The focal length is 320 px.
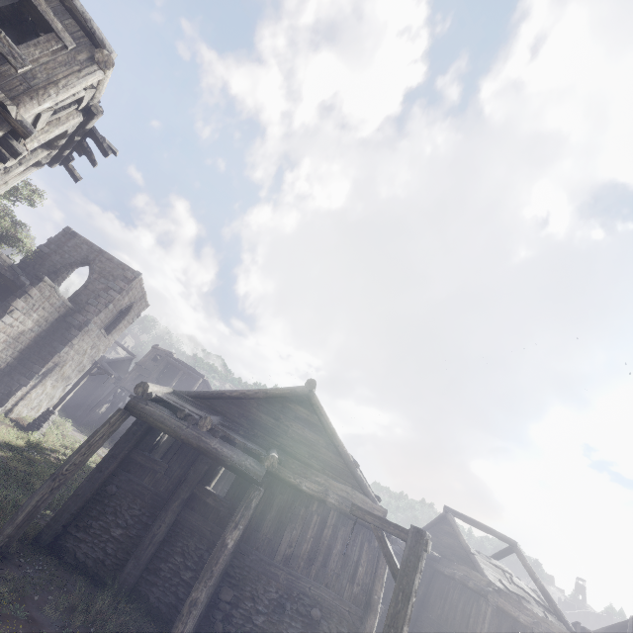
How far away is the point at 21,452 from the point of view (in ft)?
52.5

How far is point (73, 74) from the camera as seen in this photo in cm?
693

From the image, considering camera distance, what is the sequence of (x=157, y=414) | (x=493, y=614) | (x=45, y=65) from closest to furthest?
(x=45, y=65) < (x=157, y=414) < (x=493, y=614)

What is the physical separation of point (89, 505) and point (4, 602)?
11.8ft

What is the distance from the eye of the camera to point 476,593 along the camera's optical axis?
16.0 metres

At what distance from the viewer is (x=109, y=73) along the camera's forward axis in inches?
299

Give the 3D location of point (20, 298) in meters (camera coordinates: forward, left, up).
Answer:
(16.05, 15.02, 0.93)

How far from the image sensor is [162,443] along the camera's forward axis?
13.5 meters

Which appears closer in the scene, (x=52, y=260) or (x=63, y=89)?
(x=63, y=89)

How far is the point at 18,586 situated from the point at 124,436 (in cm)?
406

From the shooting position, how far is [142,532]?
9594 mm

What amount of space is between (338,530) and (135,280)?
21.2m

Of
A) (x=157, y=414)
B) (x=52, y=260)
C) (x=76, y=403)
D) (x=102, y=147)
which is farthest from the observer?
(x=76, y=403)

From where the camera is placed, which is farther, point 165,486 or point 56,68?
point 165,486

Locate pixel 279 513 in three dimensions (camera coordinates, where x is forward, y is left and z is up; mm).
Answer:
(10586, 1241, -6600)

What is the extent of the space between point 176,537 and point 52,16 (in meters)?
13.4

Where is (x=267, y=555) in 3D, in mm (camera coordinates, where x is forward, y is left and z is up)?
(9961, 1541, -7517)

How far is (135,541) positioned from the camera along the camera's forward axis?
947cm

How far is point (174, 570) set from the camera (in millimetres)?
9320

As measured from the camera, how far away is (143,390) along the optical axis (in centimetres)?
954

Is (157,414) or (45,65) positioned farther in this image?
(157,414)

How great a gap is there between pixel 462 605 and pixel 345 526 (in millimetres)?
11418

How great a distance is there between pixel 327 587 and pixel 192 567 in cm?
419
